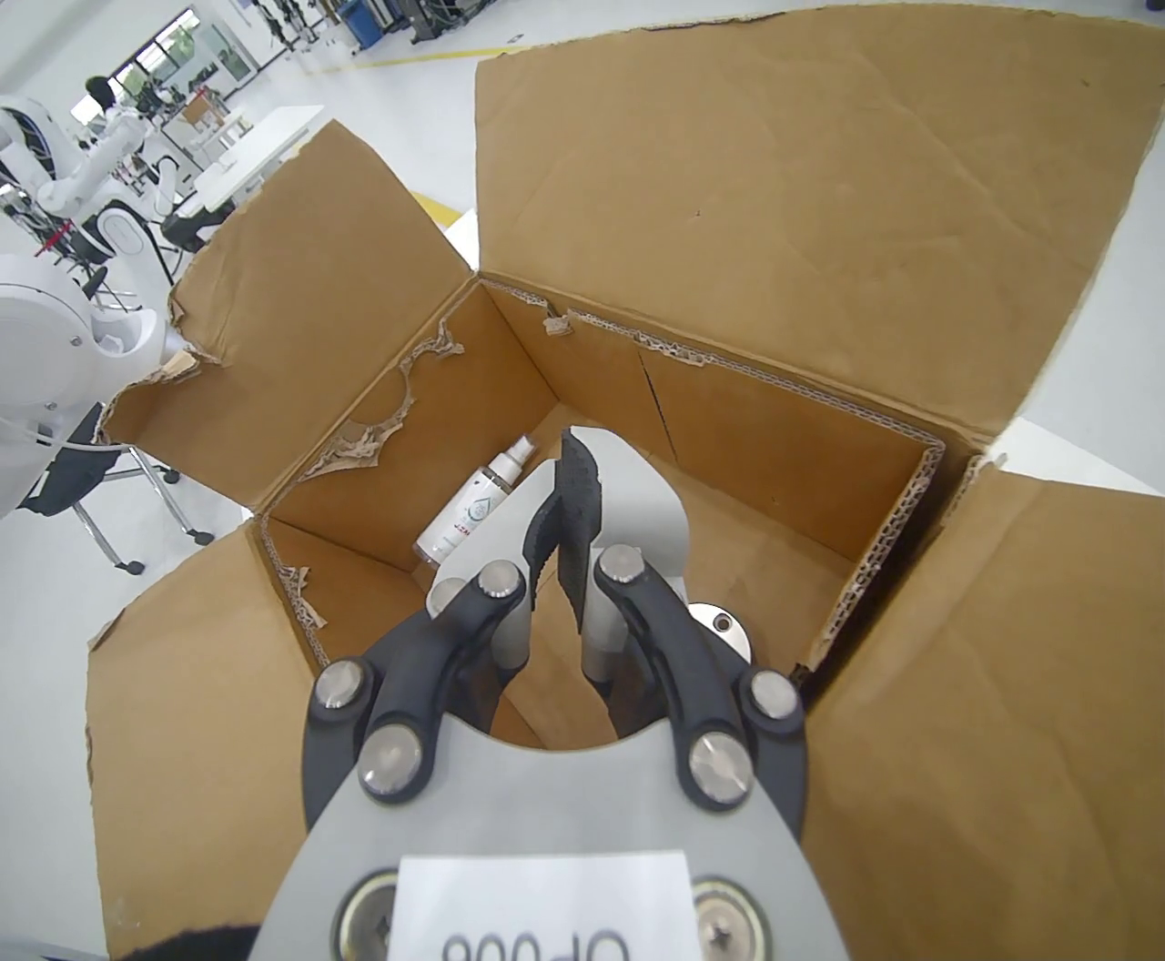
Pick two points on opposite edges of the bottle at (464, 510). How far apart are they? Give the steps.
True size ≈ 13.5 cm
Opposite edges: (420, 556), (532, 441)
Size in pixels = √((532 − 420)² + (556 − 441)²) = 161 px
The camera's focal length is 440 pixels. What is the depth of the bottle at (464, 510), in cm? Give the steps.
Distance = focal length × true size ÷ size in pixels = 440 × 13.5 ÷ 161 = 36.9 cm
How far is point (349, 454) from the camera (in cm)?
30.6
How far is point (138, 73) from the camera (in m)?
4.133
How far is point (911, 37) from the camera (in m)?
0.110
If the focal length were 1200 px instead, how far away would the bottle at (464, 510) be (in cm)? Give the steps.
Distance = focal length × true size ÷ size in pixels = 1200 × 13.5 ÷ 161 = 100.6 cm
